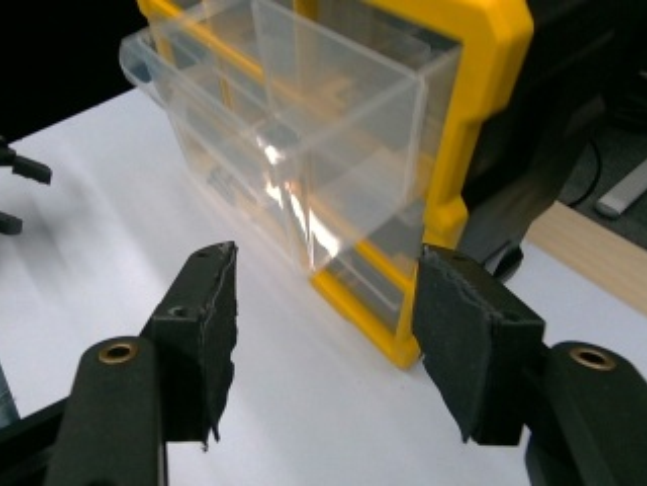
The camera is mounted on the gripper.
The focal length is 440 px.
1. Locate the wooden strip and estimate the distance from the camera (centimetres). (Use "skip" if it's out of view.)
(623,264), 49.7 cm
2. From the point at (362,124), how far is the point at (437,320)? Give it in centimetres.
11.0 cm
